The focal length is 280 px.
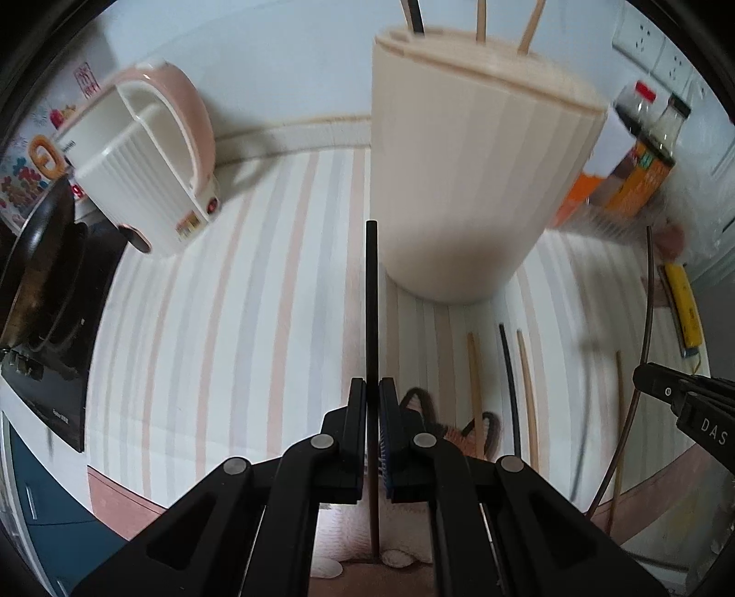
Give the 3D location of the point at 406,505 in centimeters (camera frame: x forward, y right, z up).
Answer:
(19.8, 3.0, -16.3)

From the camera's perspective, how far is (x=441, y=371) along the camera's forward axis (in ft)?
0.800

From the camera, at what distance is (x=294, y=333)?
0.852ft

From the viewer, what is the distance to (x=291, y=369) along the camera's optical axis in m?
0.247

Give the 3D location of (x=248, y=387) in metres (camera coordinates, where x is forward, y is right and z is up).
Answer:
(0.241, -0.116, -0.069)

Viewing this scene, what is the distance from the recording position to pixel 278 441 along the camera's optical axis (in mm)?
222

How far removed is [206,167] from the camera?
0.238 metres

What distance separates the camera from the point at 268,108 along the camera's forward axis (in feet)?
0.949

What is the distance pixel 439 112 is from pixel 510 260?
131 millimetres

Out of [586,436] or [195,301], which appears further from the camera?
[195,301]

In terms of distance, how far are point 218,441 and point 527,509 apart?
26.3cm

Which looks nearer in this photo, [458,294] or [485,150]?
[485,150]

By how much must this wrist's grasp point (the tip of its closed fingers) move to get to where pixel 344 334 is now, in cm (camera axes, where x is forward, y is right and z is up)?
(12.8, -2.4, 1.7)

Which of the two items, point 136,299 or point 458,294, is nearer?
point 458,294

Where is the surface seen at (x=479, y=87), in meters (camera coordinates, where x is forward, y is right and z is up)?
(0.082, 0.046, 0.096)

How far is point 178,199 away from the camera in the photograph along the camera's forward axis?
0.251 metres

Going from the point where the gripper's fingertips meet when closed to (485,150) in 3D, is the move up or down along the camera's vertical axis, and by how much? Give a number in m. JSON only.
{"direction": "up", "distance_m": 0.115}

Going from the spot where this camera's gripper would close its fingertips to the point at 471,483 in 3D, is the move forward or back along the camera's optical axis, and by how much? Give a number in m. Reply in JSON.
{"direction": "back", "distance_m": 0.073}

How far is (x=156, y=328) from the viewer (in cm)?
26.4

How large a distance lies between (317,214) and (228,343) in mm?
176

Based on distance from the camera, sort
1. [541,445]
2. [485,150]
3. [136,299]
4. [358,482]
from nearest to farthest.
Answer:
[358,482] → [485,150] → [541,445] → [136,299]

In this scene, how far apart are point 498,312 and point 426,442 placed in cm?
22.1

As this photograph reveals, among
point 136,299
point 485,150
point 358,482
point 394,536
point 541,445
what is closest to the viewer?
point 358,482

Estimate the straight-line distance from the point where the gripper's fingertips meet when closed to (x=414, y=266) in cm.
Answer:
12.7

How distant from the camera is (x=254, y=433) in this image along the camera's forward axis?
224mm

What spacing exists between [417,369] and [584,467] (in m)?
0.217

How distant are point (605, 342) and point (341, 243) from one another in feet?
1.084
